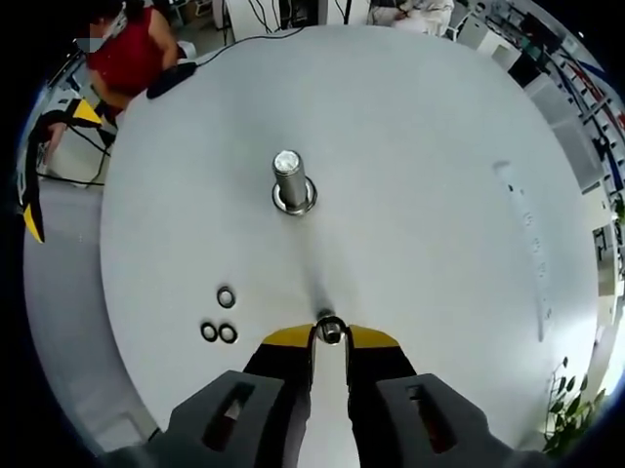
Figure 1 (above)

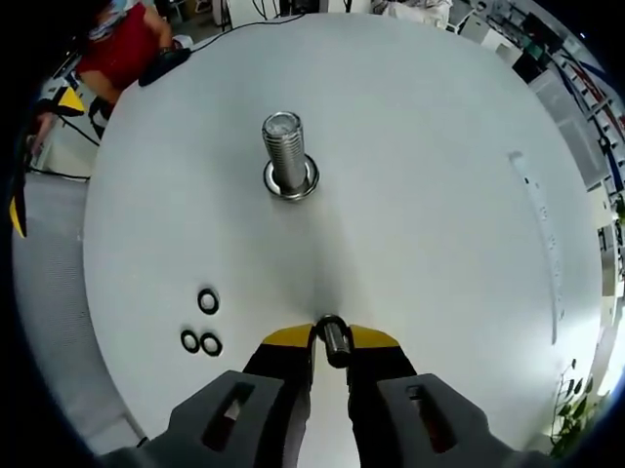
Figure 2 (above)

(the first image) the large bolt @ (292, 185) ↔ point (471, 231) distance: 0.190 m
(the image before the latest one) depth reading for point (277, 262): 0.172 m
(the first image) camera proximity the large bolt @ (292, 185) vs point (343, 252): the large bolt @ (292, 185)
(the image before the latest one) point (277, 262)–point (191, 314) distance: 0.101 m
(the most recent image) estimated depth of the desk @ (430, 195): 0.151 m
